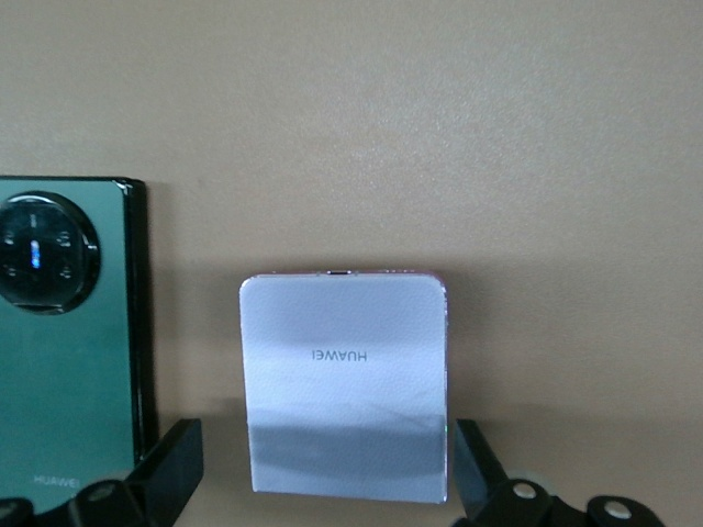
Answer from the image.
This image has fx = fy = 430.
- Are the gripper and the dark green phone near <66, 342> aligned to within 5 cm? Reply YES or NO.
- NO.
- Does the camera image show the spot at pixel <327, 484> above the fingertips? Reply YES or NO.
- NO.
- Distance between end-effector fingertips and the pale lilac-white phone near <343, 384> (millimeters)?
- Approx. 24 mm.
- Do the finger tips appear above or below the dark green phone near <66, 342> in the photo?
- Below.
